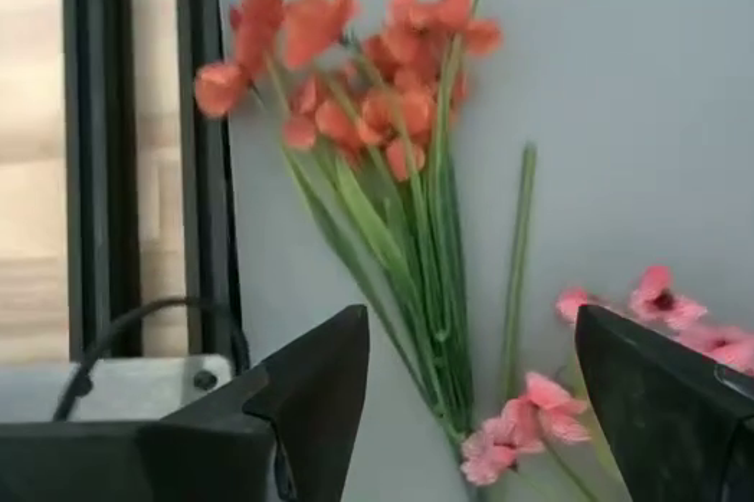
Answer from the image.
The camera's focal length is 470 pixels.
the black frame rail at pixel x=104, y=256 horizontal offset from tool tip (inches; count right as positive):
-6.3
the black frame rail at pixel x=104, y=256 forward separation from the jaw tips along the approach axis (inches):
4.0
